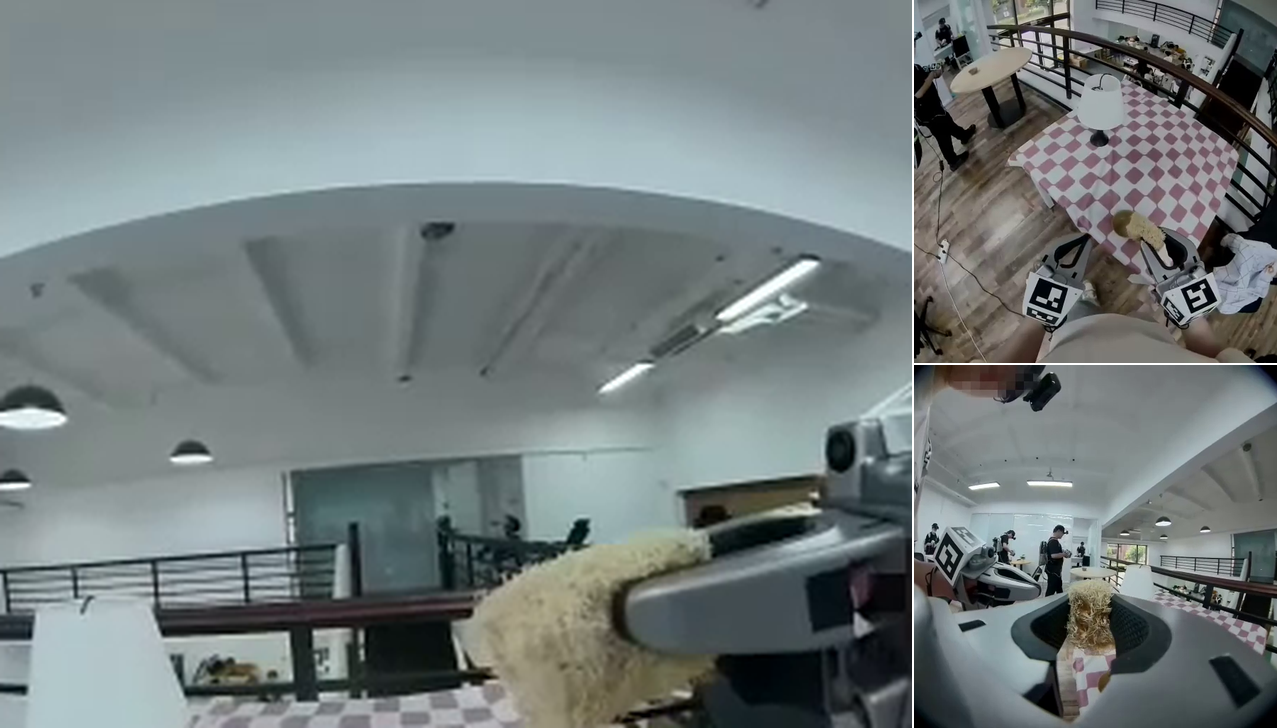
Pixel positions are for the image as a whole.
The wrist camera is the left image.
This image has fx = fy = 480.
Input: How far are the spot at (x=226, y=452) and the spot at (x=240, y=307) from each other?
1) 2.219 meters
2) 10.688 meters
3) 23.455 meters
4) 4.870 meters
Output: 1
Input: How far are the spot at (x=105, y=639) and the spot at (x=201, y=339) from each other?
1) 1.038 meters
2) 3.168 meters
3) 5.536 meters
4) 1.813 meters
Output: 3
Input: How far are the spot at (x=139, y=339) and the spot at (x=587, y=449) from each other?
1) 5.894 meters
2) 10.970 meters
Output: 1
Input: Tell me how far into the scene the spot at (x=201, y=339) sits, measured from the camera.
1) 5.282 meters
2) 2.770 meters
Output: 1
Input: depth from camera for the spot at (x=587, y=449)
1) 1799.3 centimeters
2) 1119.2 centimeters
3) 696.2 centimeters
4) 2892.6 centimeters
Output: 3
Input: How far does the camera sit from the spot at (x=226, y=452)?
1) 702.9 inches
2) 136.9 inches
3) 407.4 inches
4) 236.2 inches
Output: 4
